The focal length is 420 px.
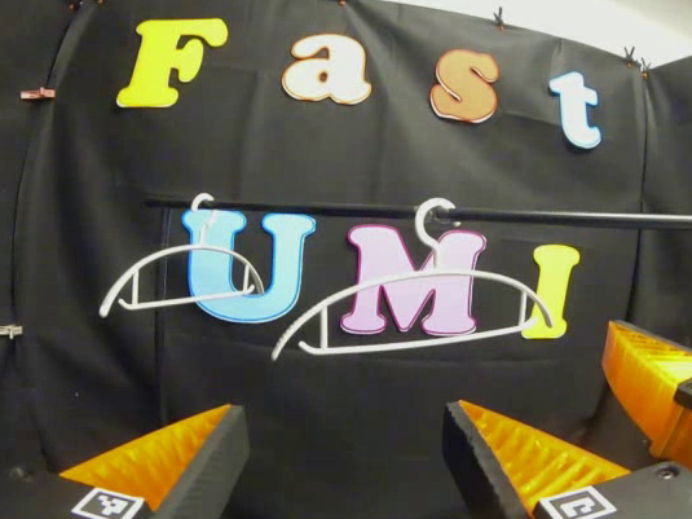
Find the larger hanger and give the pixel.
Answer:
[411, 316]

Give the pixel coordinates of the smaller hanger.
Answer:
(177, 284)

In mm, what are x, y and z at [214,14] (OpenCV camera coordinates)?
(-386, -786, 949)

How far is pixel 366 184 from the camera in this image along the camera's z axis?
1031 millimetres

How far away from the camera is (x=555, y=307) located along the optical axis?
3.630 ft

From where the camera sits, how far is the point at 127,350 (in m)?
0.992

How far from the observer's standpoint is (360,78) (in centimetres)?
101.3

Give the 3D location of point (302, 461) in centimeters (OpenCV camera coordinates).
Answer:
(-12.1, 64.4, 102.7)

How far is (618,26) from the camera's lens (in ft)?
3.989

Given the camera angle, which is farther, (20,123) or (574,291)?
(574,291)

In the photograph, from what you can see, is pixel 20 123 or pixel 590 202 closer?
pixel 20 123

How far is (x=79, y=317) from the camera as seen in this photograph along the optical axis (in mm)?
959

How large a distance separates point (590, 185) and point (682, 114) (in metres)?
0.493

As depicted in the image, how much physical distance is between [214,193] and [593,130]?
1.152 m

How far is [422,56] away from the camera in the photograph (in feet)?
3.386

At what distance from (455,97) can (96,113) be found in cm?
101.1

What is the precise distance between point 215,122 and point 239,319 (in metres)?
0.572

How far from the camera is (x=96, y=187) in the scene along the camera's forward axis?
0.939 metres
